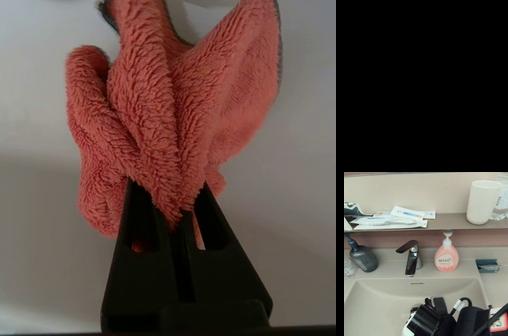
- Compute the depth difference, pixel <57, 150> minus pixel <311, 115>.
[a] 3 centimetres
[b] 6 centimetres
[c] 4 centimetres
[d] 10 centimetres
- c
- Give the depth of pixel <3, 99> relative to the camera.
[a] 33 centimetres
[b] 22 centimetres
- b
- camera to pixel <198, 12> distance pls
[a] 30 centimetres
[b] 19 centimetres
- b
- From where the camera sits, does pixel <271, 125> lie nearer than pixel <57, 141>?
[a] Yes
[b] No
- a
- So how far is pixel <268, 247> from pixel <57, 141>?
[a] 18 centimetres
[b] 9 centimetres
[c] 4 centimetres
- a
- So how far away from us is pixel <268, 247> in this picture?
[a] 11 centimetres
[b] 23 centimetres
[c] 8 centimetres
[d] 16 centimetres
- b
